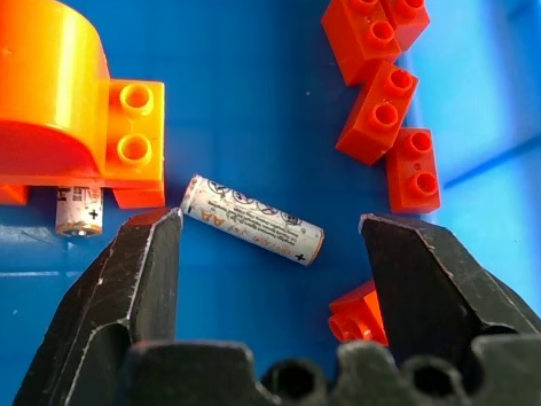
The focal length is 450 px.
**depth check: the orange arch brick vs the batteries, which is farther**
The batteries

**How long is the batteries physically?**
About 1.9 in

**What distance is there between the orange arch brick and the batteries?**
About 3.1 in

